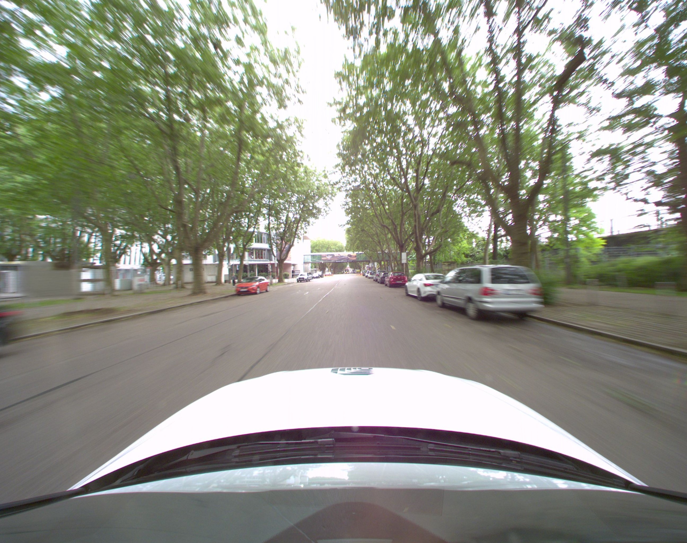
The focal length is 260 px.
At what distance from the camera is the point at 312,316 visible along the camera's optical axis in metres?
8.84

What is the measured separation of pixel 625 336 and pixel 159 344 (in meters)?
10.2

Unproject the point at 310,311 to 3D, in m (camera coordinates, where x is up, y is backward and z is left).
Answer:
(-1.59, -10.05, 1.47)

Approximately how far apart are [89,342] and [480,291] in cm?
1038

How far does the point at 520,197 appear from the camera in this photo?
10.7 m

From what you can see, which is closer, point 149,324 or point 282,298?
point 149,324

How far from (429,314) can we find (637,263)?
1625 centimetres

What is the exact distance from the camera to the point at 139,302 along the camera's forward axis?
15.2 metres

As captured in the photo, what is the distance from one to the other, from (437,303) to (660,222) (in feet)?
57.2

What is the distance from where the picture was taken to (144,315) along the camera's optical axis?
11.3 m

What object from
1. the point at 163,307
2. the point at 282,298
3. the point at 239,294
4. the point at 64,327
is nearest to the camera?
the point at 64,327

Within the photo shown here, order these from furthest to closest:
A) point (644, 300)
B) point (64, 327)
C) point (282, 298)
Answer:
point (282, 298) → point (644, 300) → point (64, 327)

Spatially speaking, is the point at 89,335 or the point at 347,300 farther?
the point at 347,300

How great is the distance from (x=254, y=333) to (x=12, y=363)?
4357mm

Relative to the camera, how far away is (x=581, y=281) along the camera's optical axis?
14390 mm

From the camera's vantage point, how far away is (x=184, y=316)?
10148 millimetres

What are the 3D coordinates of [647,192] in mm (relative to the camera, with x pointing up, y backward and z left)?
(5076, -17031, -19846)

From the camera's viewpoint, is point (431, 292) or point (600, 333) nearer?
point (600, 333)

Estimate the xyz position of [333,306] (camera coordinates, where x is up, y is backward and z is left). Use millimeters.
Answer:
(-1589, -11304, 636)

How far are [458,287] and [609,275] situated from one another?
13.3 m

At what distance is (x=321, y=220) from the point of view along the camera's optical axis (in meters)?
43.8

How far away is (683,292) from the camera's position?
414 inches

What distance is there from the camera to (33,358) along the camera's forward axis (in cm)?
524
